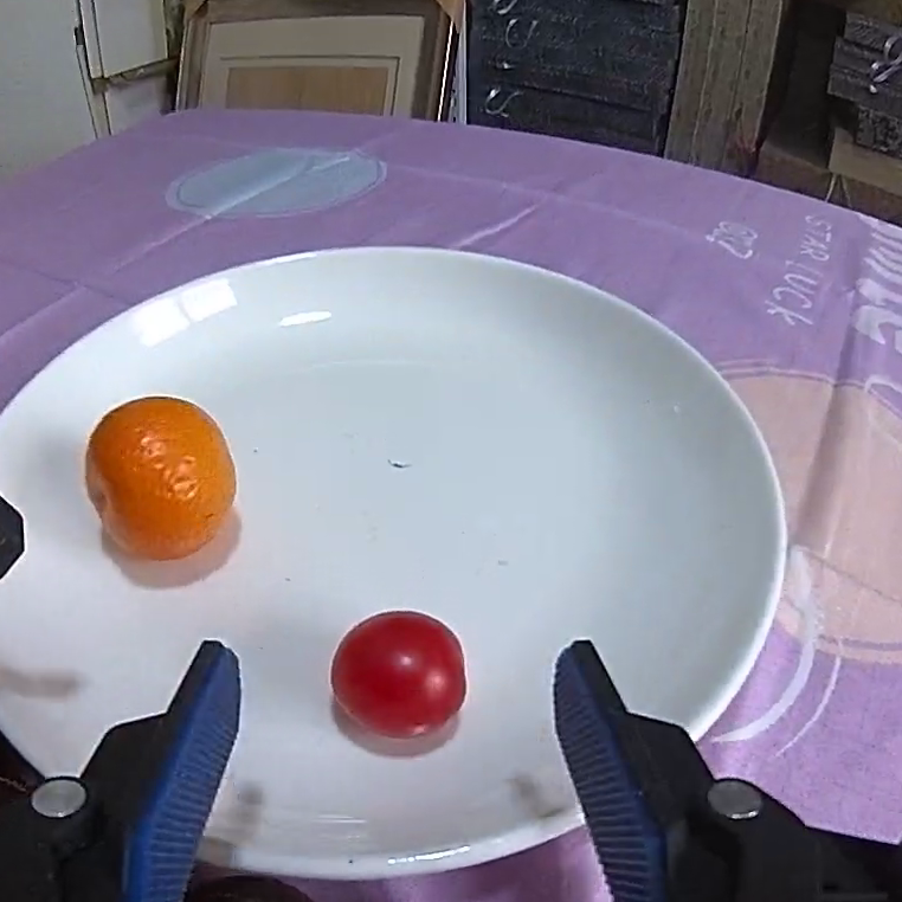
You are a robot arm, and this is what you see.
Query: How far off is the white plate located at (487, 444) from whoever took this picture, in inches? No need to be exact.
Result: 10 inches
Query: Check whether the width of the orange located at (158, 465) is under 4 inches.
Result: yes
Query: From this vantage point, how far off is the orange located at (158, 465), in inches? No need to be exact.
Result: 8 inches
